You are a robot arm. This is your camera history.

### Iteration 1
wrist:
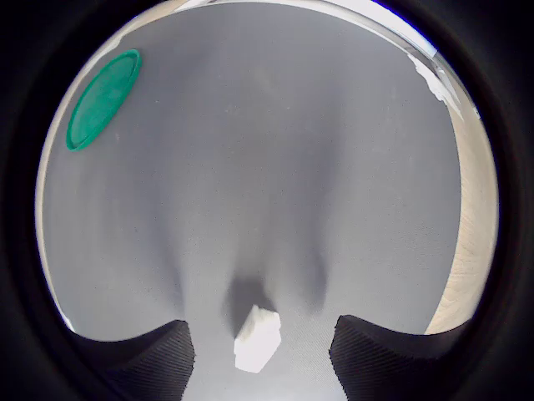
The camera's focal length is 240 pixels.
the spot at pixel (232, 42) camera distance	10 cm
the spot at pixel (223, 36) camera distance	10 cm

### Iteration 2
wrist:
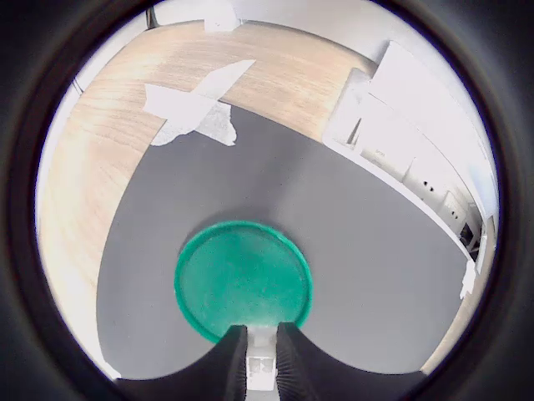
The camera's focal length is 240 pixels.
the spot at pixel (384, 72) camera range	15 cm
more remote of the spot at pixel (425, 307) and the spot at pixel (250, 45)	the spot at pixel (250, 45)
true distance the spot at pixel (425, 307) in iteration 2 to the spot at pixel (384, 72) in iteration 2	22 cm
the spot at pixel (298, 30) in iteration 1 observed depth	10 cm
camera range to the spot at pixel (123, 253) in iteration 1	9 cm
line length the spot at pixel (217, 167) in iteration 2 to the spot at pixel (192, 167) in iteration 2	2 cm
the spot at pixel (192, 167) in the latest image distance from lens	15 cm
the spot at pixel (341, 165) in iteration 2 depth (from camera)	15 cm
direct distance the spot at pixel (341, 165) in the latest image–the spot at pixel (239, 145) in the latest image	7 cm
